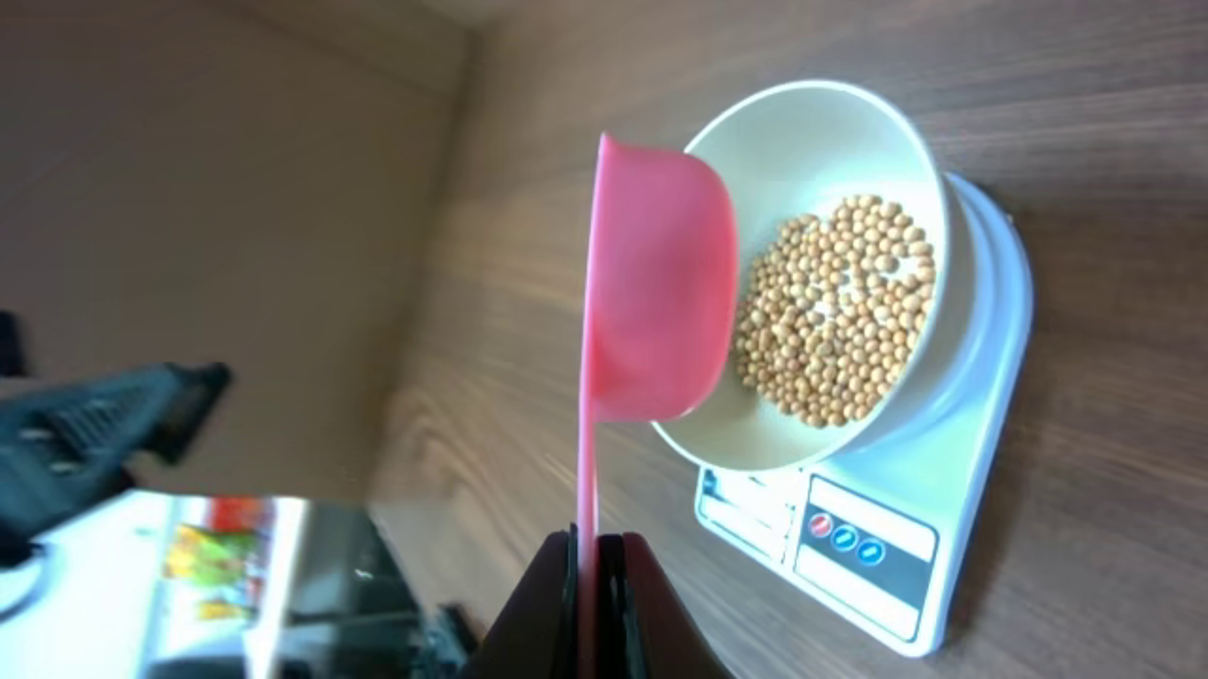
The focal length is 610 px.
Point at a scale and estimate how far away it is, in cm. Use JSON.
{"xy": [854, 525], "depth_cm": 29.1}
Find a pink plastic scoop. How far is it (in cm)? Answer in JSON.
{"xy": [665, 236], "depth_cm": 13.6}
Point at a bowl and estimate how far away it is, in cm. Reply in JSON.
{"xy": [812, 144], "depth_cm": 27.7}
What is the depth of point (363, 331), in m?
0.951
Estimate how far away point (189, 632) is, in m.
2.052
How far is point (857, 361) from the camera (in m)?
0.273
